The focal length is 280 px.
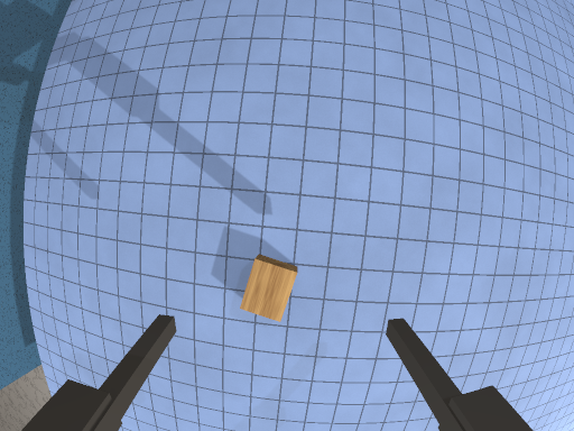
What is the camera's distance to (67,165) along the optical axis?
194 millimetres

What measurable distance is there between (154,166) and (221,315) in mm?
119

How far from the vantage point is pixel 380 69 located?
178 millimetres

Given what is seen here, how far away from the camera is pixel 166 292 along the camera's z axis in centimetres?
19.3

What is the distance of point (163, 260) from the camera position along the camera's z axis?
0.629 ft

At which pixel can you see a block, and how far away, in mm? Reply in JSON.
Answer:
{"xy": [268, 287], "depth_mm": 171}

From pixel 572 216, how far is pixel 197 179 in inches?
13.18

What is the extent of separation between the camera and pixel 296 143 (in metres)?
0.183

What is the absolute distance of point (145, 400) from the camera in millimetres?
199

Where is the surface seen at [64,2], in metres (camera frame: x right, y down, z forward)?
(-0.470, -0.449, 0.342)

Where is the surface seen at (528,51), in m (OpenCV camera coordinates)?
(0.232, -0.157, 0.167)

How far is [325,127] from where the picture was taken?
182mm

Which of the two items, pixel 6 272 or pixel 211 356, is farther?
pixel 6 272

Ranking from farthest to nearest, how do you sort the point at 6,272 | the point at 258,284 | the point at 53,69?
the point at 6,272 > the point at 53,69 > the point at 258,284

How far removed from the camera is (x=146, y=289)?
0.194 metres

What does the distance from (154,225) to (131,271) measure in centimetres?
4.3

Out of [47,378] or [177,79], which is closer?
[177,79]

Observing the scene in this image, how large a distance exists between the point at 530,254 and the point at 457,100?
5.62 inches
